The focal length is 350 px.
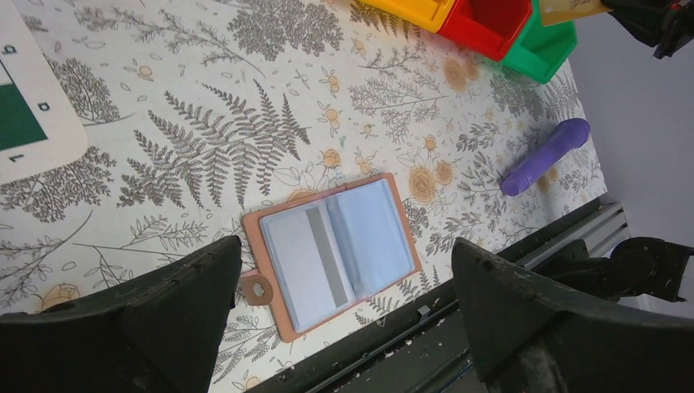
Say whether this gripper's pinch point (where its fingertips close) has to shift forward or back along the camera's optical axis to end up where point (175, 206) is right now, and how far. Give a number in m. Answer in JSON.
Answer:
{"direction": "forward", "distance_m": 0.097}

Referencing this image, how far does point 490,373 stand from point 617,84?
29.60 inches

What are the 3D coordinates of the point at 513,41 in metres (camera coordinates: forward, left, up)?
(0.452, -0.214, 0.206)

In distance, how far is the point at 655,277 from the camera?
1.272 ft

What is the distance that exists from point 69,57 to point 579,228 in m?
0.683

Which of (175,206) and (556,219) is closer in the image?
(175,206)

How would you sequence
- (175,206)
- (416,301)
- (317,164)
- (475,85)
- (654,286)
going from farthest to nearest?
(475,85), (654,286), (416,301), (317,164), (175,206)

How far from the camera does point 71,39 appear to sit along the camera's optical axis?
229mm

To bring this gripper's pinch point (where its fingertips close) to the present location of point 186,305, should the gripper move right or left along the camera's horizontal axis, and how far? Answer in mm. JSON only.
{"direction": "left", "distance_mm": 44}

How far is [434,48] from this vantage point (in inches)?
17.46

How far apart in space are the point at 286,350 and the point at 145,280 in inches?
7.95

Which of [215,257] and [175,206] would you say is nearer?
[215,257]

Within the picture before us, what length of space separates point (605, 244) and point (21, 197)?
2.544 ft

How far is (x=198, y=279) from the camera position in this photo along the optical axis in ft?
0.349

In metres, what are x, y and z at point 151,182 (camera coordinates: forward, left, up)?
(0.240, 0.135, 0.012)

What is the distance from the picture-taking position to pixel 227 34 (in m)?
0.290

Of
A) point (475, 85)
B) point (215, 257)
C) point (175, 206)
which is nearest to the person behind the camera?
point (215, 257)

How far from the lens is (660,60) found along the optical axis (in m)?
0.591

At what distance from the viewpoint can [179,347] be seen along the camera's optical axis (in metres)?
0.096

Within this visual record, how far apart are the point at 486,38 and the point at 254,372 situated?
0.443 m

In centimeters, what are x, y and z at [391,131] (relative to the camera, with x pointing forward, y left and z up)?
(37.6, -4.6, 7.3)

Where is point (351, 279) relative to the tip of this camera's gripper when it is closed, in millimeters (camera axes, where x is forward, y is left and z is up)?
(158, -5, -50)

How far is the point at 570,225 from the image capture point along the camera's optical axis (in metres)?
0.582

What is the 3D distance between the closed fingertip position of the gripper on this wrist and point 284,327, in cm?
15.2

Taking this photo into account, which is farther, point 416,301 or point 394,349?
point 416,301

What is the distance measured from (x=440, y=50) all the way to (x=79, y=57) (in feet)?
1.252

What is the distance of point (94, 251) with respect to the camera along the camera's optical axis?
21.6cm
